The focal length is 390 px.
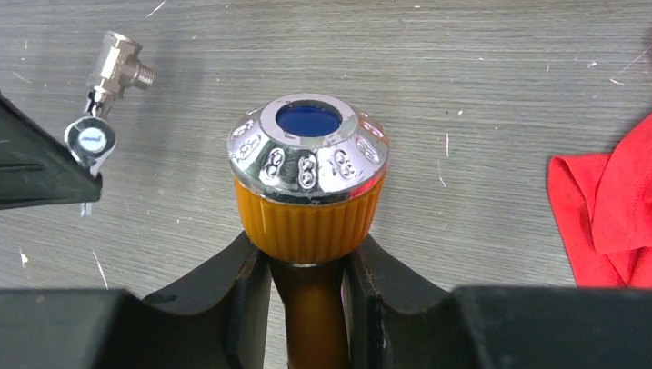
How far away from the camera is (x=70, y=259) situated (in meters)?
0.378

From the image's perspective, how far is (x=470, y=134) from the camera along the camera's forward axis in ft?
0.913

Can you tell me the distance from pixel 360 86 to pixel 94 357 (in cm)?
29.4

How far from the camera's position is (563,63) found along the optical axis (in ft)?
0.871

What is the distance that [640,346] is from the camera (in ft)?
0.103

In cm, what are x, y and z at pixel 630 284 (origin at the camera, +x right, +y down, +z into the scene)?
(17.6, 5.8, 23.2)

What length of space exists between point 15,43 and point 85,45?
0.115m

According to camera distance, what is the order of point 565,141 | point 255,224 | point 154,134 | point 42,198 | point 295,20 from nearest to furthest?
point 255,224 < point 42,198 < point 565,141 < point 295,20 < point 154,134

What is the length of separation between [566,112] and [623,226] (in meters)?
0.079

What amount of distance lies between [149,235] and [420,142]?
25.0 centimetres

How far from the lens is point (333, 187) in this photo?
0.087 m

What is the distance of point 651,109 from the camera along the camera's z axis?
247 mm

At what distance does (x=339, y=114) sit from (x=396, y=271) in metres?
0.041

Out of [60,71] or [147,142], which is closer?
[147,142]

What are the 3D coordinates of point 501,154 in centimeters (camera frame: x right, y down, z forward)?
(11.9, -2.0, 27.1)

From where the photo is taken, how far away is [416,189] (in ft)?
0.937

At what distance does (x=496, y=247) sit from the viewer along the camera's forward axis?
0.265 m

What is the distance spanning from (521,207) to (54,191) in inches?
11.81

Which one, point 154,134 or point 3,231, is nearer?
point 154,134

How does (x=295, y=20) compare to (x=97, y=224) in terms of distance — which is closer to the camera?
(x=295, y=20)

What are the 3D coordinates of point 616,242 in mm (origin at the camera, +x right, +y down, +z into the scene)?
(170, 34, 234)

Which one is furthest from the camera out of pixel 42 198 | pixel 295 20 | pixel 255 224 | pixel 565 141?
pixel 295 20

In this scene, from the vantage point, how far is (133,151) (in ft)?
1.210
